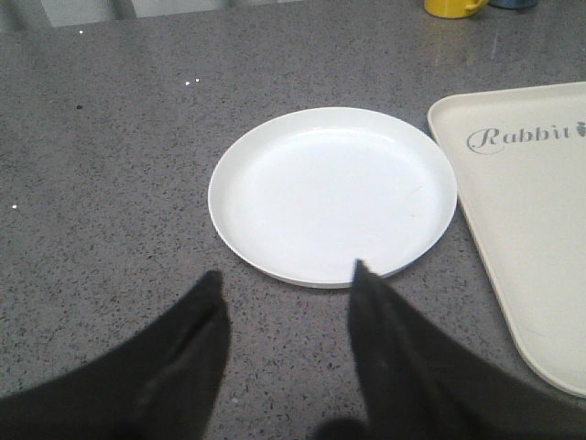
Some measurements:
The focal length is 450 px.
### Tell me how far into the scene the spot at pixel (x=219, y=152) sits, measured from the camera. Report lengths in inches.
16.1 in.

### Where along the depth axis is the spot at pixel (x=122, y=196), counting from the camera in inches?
14.9 in.

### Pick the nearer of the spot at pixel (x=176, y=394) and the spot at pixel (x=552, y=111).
The spot at pixel (x=176, y=394).

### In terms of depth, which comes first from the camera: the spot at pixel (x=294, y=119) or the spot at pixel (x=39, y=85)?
The spot at pixel (x=294, y=119).

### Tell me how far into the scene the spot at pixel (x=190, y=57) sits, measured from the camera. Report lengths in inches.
21.1 in.

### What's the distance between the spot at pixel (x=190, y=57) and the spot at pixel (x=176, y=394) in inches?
20.2 in.

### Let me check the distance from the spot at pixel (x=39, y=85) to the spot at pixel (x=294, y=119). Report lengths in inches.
12.7 in.

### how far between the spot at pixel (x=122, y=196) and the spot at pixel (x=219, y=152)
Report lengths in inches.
3.6 in.

